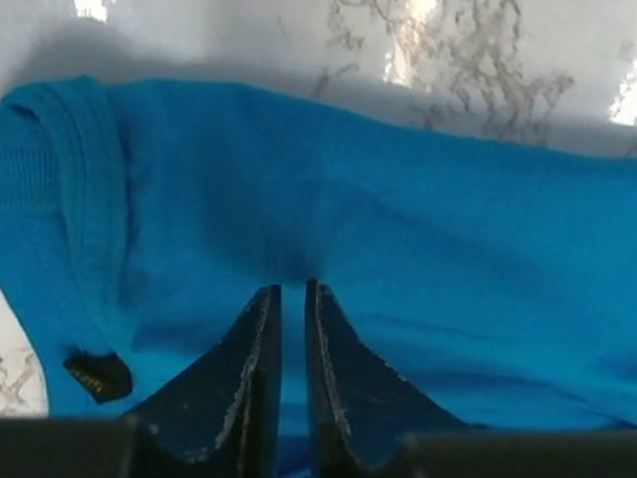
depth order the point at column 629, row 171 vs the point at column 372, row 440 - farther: point at column 629, row 171
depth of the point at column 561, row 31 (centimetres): 14
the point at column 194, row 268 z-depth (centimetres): 15
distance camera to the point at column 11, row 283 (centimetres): 16
